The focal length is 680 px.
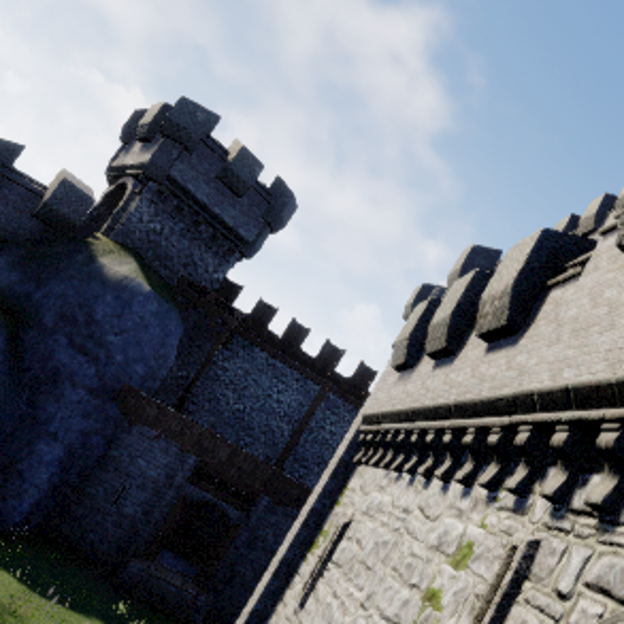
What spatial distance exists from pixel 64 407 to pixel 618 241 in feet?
68.3

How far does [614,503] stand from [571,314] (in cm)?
337

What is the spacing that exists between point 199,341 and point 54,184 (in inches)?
359

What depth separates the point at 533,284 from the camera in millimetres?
10838

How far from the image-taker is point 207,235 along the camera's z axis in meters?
32.3

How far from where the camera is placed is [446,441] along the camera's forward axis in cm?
1131

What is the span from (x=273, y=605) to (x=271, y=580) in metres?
0.67

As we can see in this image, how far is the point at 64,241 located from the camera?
28.4m

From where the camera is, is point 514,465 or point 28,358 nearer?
point 514,465

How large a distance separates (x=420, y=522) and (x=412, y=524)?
367mm

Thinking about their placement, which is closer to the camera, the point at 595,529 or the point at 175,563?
the point at 595,529

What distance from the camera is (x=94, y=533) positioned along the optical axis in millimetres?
24831

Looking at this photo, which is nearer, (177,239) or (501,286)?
(501,286)

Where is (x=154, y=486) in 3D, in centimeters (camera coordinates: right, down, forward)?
(-557, 648, 2539)

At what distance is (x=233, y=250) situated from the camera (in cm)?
3270

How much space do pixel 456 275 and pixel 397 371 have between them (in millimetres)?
10285

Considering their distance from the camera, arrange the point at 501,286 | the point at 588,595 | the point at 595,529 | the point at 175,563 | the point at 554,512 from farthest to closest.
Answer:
the point at 175,563 → the point at 501,286 → the point at 554,512 → the point at 595,529 → the point at 588,595

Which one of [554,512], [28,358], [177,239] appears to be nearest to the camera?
[554,512]

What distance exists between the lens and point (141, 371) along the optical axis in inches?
1050

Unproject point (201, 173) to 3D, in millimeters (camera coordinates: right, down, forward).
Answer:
(-4476, -5742, 31334)

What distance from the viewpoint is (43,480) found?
23.5 m

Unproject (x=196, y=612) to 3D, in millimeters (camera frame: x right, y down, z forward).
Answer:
(-3841, 10370, 23185)

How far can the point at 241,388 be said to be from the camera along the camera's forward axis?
33363 mm
